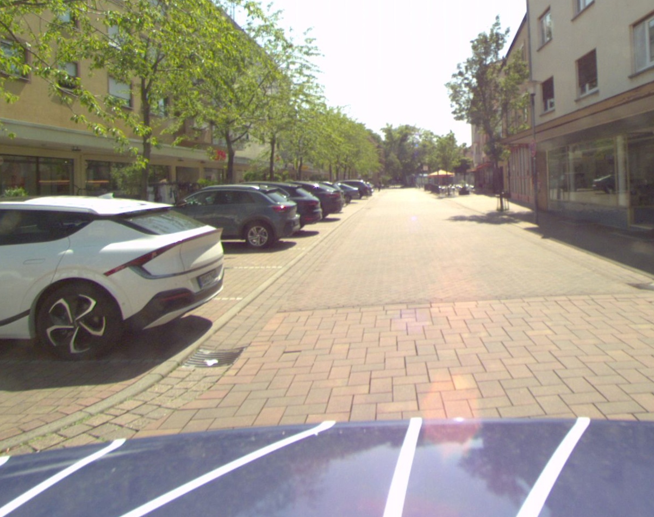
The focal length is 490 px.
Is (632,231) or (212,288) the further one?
(632,231)

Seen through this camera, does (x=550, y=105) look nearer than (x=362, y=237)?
No

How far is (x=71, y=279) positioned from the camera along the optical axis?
17.2 ft

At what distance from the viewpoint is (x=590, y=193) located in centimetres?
1665

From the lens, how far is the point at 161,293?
5359mm

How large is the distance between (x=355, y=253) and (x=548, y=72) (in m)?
12.2

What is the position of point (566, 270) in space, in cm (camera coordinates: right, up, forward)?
(441, -26, 853)

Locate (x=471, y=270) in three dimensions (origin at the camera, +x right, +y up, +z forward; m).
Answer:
(2.75, -0.23, 9.02)

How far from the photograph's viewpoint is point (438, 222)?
1830 centimetres

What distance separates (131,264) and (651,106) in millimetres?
10557

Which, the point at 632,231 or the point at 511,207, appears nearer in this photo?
the point at 632,231

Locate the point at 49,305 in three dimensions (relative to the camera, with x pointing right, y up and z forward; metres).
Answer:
(-2.60, -0.39, 5.56)

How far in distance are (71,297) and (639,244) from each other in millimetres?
10867

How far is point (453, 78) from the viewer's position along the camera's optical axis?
22094 millimetres

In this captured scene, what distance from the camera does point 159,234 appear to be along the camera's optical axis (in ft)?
19.1

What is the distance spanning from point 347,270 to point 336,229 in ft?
25.6

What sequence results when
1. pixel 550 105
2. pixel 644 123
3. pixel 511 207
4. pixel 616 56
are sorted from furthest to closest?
pixel 511 207
pixel 550 105
pixel 616 56
pixel 644 123

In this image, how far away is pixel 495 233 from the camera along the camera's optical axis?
1438 cm

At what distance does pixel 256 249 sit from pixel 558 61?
13.1 meters

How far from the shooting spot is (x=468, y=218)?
64.7 feet

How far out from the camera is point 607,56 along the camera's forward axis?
12.5m

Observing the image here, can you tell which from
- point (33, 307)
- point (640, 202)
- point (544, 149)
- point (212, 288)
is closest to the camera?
point (33, 307)

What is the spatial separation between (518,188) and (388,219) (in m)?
13.4
